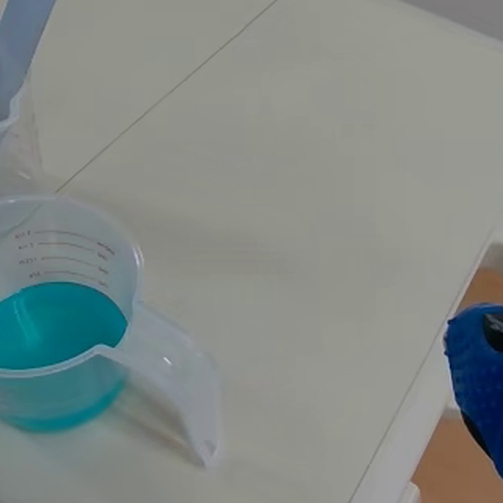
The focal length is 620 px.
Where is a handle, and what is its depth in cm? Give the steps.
Pixel: (155, 348)
Edge pixels: (163, 395), (210, 355)
Size in pixels = sqrt((210 - 163)^2 + (395 - 355)^2) = 62 px
Physical size ≈ 2.8 cm
Depth = focal length * physical size / size in pixels = 620 * 2.8 / 62 = 28.0 cm
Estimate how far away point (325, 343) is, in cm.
36.1
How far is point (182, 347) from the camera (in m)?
0.265
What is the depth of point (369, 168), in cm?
44.3
